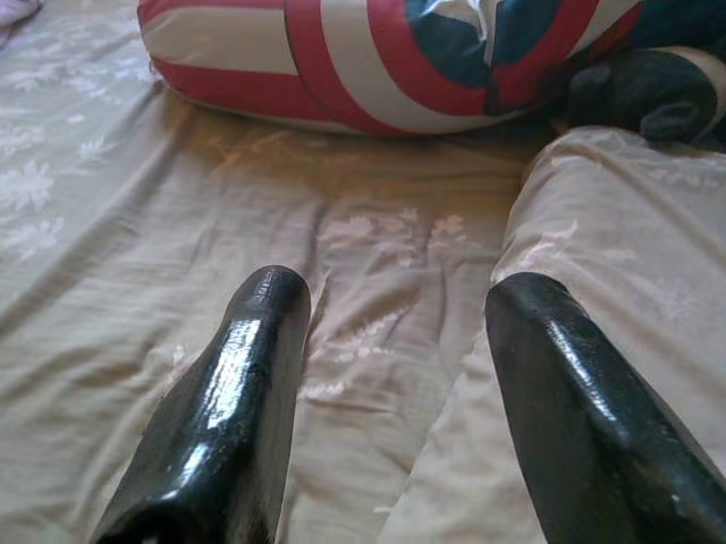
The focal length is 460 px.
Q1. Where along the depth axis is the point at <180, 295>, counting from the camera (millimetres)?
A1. About 458 millimetres.

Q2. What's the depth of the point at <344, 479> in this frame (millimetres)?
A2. About 350 millimetres.

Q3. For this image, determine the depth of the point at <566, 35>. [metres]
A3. About 0.563 metres.

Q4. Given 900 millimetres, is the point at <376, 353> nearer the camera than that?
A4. Yes.

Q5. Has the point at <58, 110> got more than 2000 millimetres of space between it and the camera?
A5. No.

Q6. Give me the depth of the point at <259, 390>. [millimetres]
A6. About 63 millimetres.

